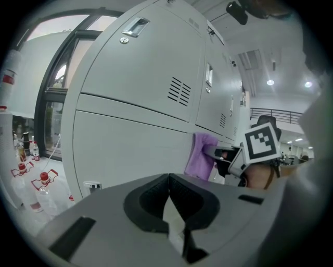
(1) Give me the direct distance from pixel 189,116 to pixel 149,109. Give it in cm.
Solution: 12
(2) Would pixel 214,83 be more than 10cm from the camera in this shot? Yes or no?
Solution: yes
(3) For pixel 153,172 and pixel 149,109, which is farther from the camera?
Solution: pixel 153,172
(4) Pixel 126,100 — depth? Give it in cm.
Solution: 13
